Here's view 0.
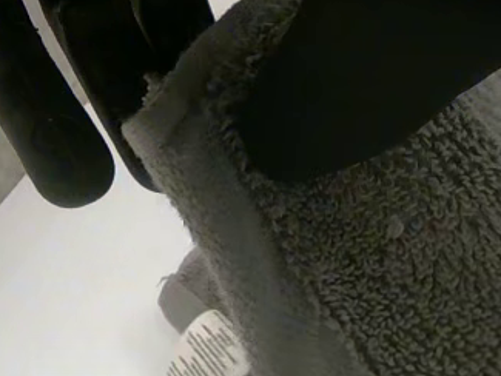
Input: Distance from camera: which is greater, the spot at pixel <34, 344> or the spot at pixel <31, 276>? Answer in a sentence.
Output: The spot at pixel <31, 276> is more distant.
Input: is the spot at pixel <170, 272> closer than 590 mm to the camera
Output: Yes.
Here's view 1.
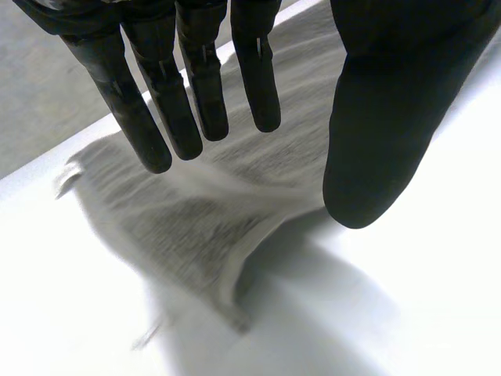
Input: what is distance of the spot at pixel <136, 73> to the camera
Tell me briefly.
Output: 637 mm from the camera.
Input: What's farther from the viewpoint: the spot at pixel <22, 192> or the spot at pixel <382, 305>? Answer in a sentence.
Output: It's the spot at pixel <22, 192>.
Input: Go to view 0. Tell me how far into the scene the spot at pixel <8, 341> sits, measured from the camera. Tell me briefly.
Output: Approximately 409 mm.
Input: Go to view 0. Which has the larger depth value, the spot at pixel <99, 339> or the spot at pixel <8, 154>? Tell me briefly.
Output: The spot at pixel <8, 154>, I'd say.
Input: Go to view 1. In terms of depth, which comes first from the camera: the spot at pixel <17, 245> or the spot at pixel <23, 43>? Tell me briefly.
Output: The spot at pixel <17, 245>.
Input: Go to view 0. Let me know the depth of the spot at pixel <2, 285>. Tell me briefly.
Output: 482 mm or so.
